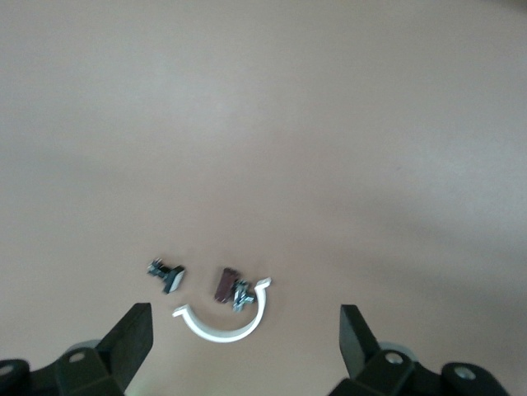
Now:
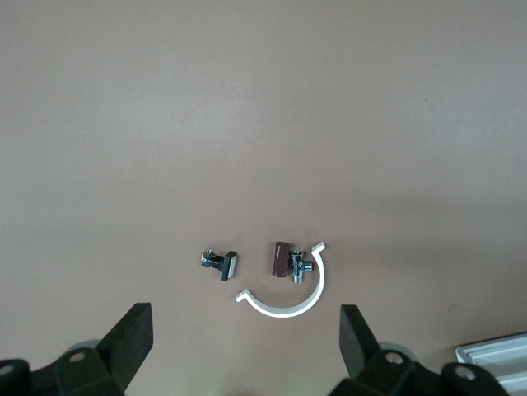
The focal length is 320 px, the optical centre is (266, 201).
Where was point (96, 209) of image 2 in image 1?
[55, 192]
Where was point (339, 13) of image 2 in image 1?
[336, 64]
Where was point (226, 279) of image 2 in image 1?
[168, 291]
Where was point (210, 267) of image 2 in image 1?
[155, 276]
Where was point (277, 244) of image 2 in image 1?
[225, 270]
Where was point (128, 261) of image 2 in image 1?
[77, 250]
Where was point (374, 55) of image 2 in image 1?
[360, 113]
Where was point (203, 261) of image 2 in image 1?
[150, 268]
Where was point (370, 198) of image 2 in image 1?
[325, 248]
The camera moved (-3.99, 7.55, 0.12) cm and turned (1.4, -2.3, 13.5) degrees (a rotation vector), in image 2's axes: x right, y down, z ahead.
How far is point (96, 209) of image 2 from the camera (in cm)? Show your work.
Same point in image 1: (55, 192)
Lens distortion: small
Without the rotation = (55, 192) rotated by (-1.4, 2.3, -13.5) degrees = (77, 247)
Parallax in y = 247 - 209 = 38 px
Pixels from centre = 247 - 201 = 46 px
Depth = (focal length * move down - pixels from centre * move ahead) / parallax = (320 * 7.55 - 46 * 0.12) / 38 = (2416 - 5.52) / 38 = 2410.48 / 38 = 63.4 cm
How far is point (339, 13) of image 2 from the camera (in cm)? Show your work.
Same point in image 1: (336, 64)
Lens distortion: small
Without the rotation = (336, 64) rotated by (-1.4, 2.3, -13.5) degrees = (316, 58)
Parallax in y = 58 - 13 = 45 px
Pixels from centre = 58 - 201 = -143 px
Depth = (focal length * move down - pixels from centre * move ahead) / parallax = (320 * 7.55 - (-143) * 0.12) / 45 = (2416 - (-17.16)) / 45 = 2433.16 / 45 = 54.1 cm
